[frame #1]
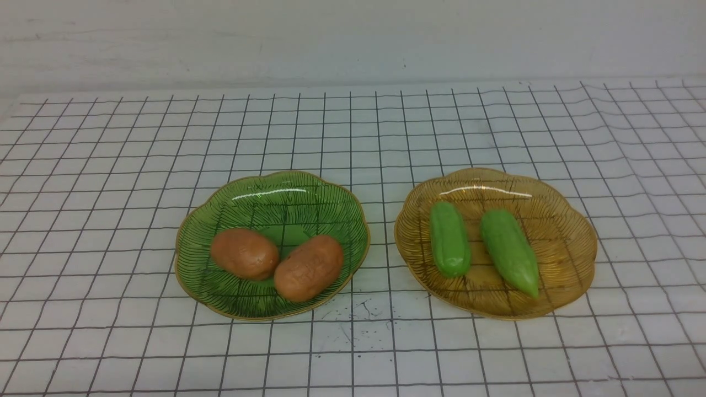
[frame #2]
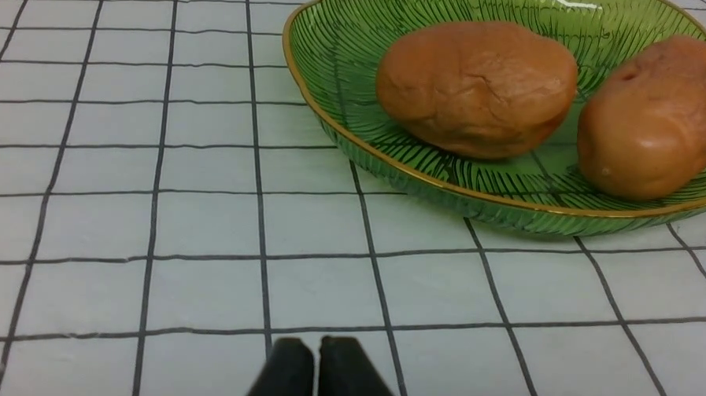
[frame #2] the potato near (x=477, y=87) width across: 6cm
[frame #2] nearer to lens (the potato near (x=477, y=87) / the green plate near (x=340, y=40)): the potato
